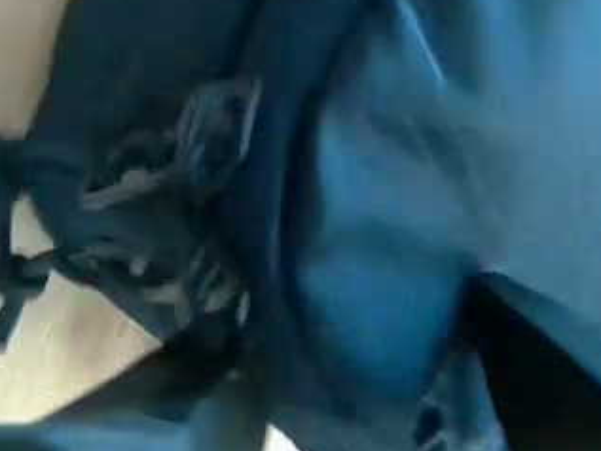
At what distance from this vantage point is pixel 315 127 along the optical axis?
0.088m

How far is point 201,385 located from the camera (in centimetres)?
6.6

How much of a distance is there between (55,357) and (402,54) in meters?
0.115

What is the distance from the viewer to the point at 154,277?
0.095 metres

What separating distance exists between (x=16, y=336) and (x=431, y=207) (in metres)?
0.105

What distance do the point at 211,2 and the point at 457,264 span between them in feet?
0.200

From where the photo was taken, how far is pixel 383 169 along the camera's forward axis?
92 millimetres

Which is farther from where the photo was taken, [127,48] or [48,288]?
[48,288]

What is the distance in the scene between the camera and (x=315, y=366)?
89 mm

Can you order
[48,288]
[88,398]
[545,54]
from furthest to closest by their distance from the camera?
1. [48,288]
2. [545,54]
3. [88,398]

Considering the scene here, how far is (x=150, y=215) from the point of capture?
0.309 feet

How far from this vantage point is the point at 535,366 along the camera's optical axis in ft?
0.272

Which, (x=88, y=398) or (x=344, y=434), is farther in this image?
(x=344, y=434)

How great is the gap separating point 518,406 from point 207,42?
76mm

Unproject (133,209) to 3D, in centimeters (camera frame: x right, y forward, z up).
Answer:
(-2.5, 9.5, 0.3)

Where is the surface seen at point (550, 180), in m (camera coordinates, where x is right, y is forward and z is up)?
(0.048, 0.115, 0.008)

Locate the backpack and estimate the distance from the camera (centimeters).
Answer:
[516, 61], 10.3 centimeters

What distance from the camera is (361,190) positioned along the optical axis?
90 mm
